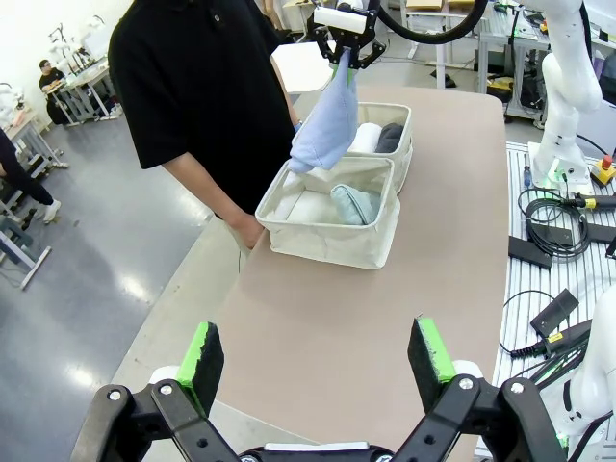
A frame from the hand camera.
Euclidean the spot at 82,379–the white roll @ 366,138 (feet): 7.1
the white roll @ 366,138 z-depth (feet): 2.8
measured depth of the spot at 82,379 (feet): 5.8
